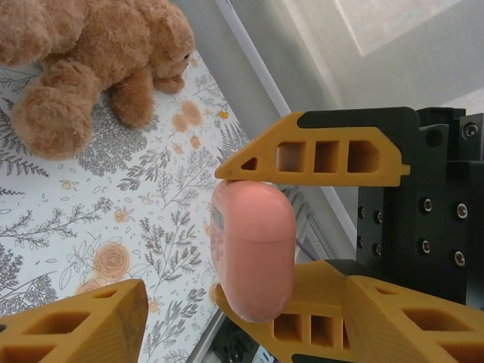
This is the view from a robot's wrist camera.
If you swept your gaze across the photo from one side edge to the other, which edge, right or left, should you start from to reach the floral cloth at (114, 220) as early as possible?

left

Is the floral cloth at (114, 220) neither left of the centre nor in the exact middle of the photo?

no

